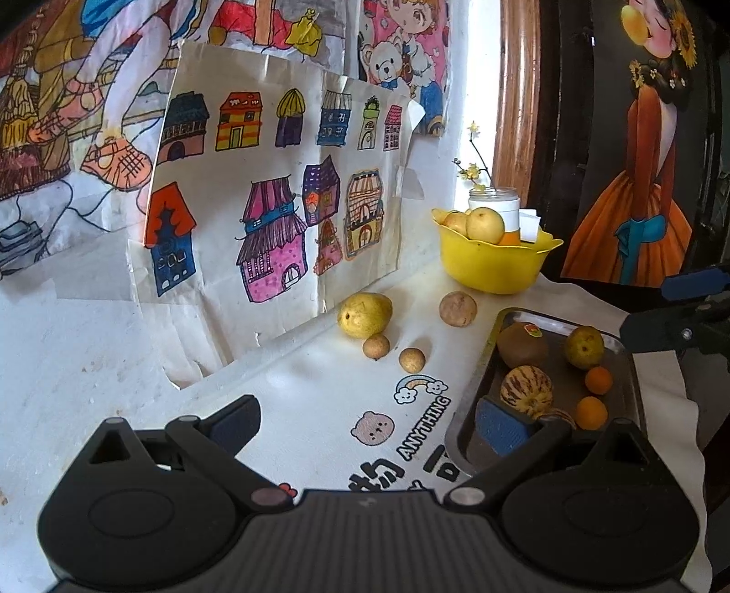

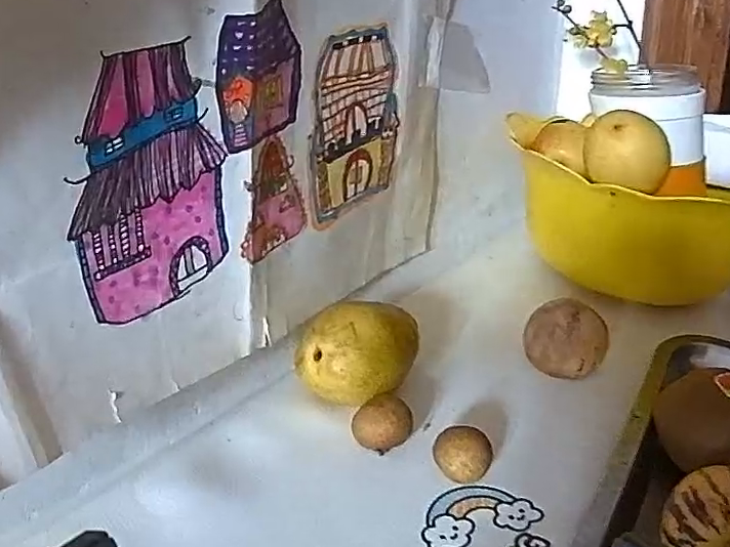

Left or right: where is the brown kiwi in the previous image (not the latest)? Right.
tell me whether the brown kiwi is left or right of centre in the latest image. Right.
